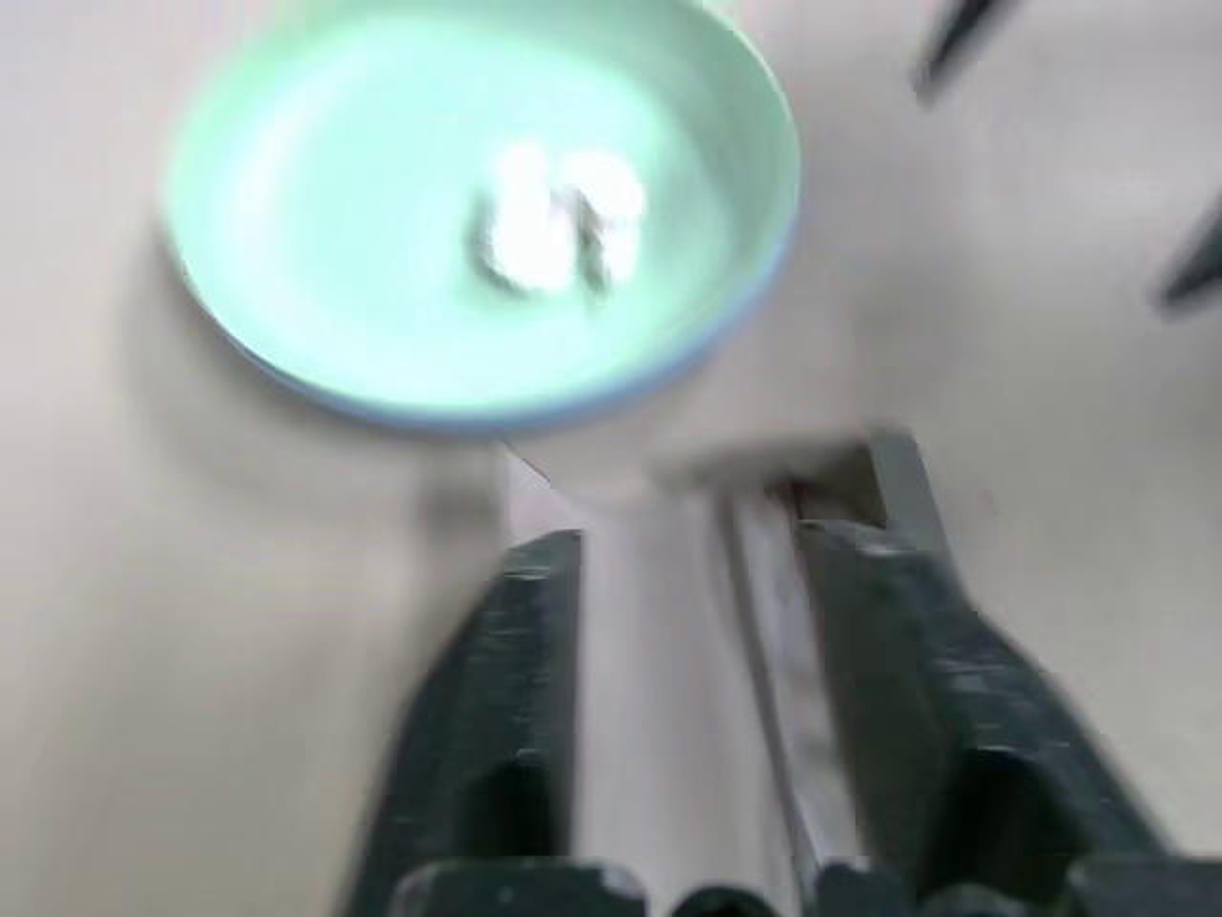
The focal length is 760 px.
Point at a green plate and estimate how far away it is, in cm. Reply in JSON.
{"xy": [337, 151], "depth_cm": 25.4}
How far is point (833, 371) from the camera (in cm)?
22.3
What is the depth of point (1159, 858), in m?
0.054
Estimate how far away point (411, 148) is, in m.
0.257
